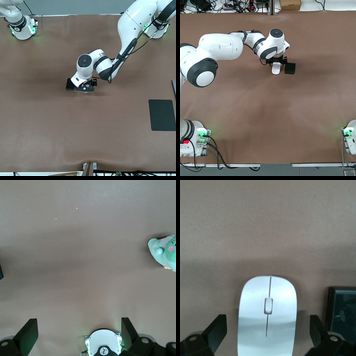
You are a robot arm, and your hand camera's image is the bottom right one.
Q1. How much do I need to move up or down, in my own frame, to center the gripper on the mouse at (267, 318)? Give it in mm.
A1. Up 19 mm.

